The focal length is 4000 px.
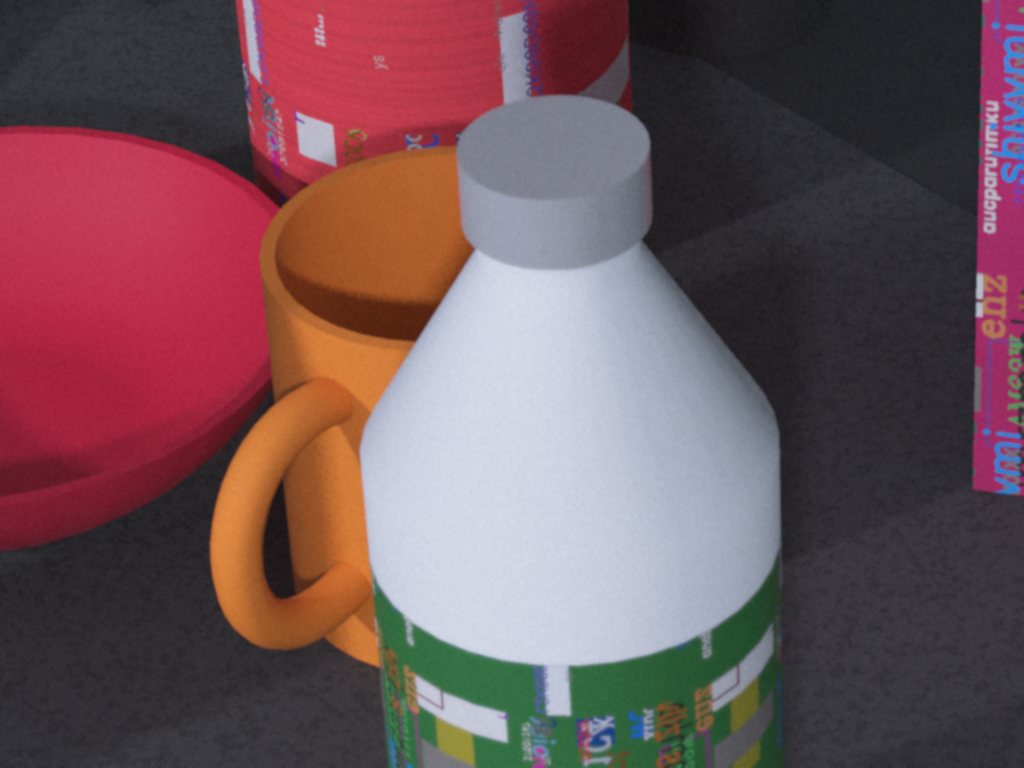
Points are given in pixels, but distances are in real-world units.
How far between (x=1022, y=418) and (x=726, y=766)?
0.196 metres

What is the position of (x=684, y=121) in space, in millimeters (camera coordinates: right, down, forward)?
(42, -64, 974)

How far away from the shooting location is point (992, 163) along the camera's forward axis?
0.799 meters

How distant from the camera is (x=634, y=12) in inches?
39.37

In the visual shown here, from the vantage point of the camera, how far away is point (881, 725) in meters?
0.790

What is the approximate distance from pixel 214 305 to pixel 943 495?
0.169 m

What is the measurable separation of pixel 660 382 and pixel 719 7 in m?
0.375

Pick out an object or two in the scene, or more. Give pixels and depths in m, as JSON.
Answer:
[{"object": "bottle", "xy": [573, 484], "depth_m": 0.623}]

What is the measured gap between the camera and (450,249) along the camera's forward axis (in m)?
0.830

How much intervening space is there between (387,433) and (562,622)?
43 millimetres

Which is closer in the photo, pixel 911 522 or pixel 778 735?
pixel 778 735

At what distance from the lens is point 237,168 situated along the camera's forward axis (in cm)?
96.7

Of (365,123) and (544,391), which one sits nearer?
(544,391)

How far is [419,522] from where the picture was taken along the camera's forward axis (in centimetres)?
63.3

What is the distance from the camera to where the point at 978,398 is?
834mm

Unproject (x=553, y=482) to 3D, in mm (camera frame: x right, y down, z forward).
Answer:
(6, 15, 623)

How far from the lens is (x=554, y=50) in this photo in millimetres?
880

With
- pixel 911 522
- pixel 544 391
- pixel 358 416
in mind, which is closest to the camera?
pixel 544 391
